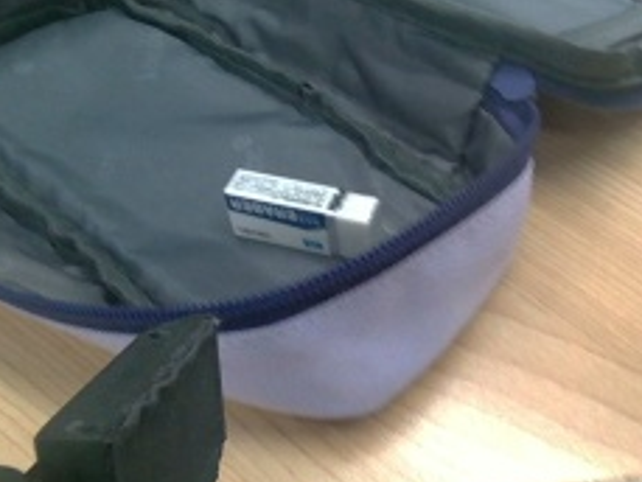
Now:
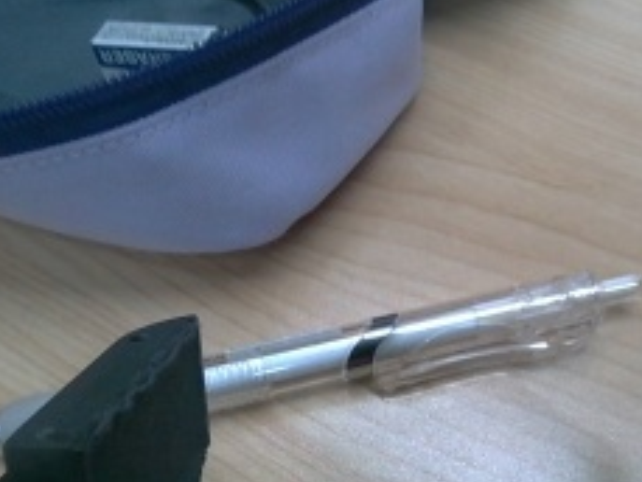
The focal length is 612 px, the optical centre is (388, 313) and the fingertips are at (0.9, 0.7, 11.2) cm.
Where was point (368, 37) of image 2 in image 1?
[482, 236]
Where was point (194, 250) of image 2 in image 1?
[308, 415]
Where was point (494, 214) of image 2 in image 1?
[575, 392]
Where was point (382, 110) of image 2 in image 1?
[483, 288]
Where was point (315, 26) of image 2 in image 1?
[439, 233]
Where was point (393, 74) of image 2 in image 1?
[497, 259]
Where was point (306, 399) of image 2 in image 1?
out of view
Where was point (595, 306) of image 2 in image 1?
out of view
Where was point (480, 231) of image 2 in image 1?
[561, 409]
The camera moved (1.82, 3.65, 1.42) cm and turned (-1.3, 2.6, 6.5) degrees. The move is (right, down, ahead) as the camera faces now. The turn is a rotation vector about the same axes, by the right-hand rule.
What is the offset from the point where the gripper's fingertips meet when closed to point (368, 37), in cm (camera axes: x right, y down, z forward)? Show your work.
In image 1: (482, 236)
Lens distortion: small
Corrected for the turn = (482, 236) rotated by (1.3, -2.6, -6.5) degrees = (444, 214)
Parallax in y = 214 - 37 = 177 px
Pixels from centre = 214 - 313 = -99 px
Depth = (focal length * move down - pixels from centre * move ahead) / parallax = (612 * 3.65 - (-99) * 1.42) / 177 = (2233.8 - (-140.58)) / 177 = 2374.38 / 177 = 13.4 cm
Right of the camera = (x - centre x) * depth / focal length = (368 - 388) * 13.4 / 612 = -0.4 cm
Down from the camera = (y - centre y) * depth / focal length = (37 - 313) * 13.4 / 612 = -6.0 cm
Offset = (right, down, depth) - fingertips = (-0.4, -6.0, 13.4) - (0.9, 0.7, 11.2) = (-1.3, -6.7, 2.2) cm
Would the fingertips close on that exact spot? no
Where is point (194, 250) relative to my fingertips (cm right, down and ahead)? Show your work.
In image 1: (308, 415)
Lens distortion: small
Corrected for the turn = (308, 415) rotated by (1.3, -2.6, -6.5) degrees = (291, 411)
Parallax in y = 411 - 250 = 161 px
Pixels from centre = 411 - 313 = 98 px
Depth = (focal length * move down - pixels from centre * move ahead) / parallax = (612 * 3.65 - 98 * 1.42) / 161 = (2233.8 - 139.16) / 161 = 2094.64 / 161 = 13.0 cm
Right of the camera = (x - centre x) * depth / focal length = (194 - 388) * 13.0 / 612 = -4.1 cm
Down from the camera = (y - centre y) * depth / focal length = (250 - 313) * 13.0 / 612 = -1.3 cm
Offset = (right, down, depth) - fingertips = (-4.1, -1.3, 13.0) - (0.9, 0.7, 11.2) = (-5.0, -2.0, 1.8) cm
Would the fingertips close on that exact spot? no
